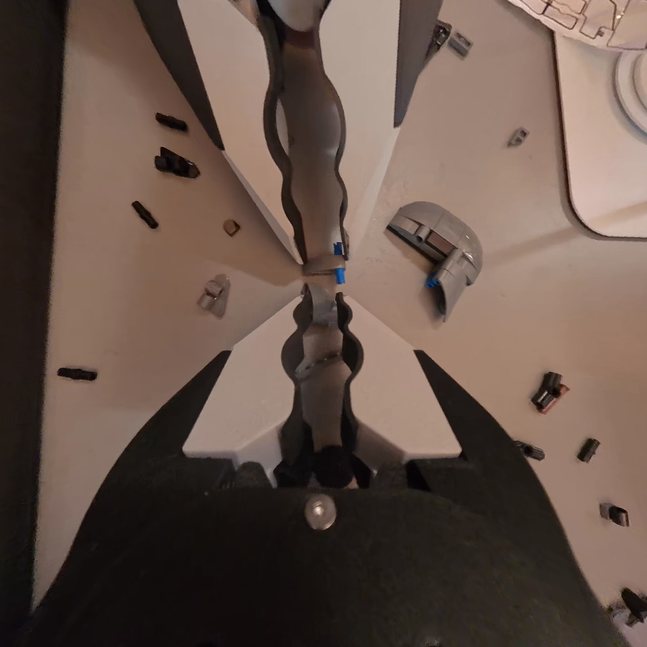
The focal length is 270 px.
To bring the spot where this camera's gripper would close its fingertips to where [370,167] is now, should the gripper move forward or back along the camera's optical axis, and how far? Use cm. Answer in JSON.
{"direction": "back", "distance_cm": 4.0}

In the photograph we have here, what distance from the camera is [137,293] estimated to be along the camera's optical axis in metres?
0.152

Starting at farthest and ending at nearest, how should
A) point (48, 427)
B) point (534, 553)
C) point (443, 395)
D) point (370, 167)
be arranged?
point (48, 427)
point (370, 167)
point (443, 395)
point (534, 553)

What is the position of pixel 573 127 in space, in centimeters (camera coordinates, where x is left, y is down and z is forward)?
(-17.9, -14.1, 19.5)

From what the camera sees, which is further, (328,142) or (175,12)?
(328,142)

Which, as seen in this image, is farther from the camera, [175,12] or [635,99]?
[635,99]

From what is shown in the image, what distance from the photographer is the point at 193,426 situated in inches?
2.69

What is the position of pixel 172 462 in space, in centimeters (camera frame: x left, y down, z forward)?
(3.4, 3.1, 6.1)

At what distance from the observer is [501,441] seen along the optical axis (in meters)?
0.066

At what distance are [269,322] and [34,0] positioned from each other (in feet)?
0.725

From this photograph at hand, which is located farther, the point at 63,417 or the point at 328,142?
the point at 328,142

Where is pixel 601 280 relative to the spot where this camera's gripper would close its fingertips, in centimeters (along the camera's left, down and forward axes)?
(-19.5, -1.5, 3.8)

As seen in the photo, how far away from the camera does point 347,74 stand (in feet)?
0.305

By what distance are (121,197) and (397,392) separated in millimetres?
182

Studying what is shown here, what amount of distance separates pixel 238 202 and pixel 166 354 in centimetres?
9.8

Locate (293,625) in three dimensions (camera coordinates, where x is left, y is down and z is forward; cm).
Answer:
(0.4, 4.2, 3.8)

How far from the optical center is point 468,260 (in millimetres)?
166

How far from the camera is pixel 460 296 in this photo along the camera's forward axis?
0.177m

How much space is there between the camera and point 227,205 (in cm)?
16.3

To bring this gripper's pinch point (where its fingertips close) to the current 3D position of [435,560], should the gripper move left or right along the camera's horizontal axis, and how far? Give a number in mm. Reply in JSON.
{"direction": "right", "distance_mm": 18}

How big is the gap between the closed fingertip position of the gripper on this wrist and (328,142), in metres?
0.104

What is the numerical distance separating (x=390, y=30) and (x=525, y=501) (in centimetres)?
13.3

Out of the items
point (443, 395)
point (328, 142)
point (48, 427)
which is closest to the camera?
point (443, 395)

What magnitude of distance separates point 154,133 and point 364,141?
0.443 feet

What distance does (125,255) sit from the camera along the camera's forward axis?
153mm

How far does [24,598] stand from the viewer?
0.129m

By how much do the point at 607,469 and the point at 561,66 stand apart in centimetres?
28.4
